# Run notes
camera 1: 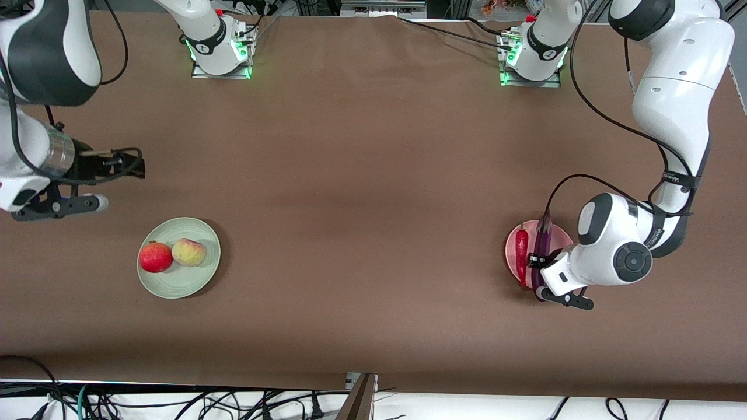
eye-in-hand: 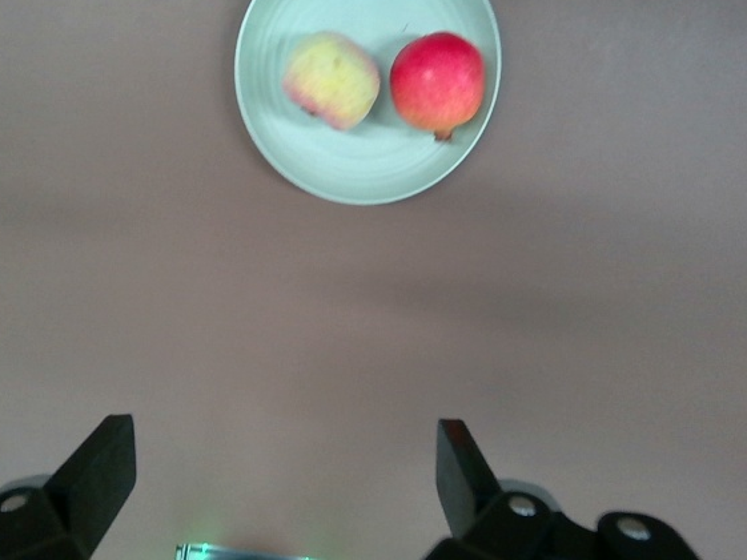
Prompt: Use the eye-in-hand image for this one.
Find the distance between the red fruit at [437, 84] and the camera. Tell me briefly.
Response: I'd say 0.397 meters.

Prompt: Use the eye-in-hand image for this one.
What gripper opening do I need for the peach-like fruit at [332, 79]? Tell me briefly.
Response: Best guess: 0.078 meters.

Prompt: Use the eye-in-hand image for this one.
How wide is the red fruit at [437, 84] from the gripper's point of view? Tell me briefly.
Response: Looks like 0.077 meters.

